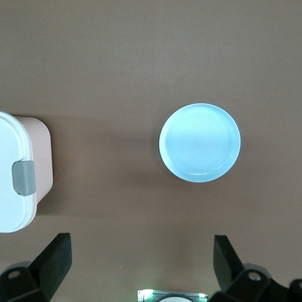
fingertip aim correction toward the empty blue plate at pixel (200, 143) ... right 107 mm, up 33 mm
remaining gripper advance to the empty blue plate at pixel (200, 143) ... 410 mm
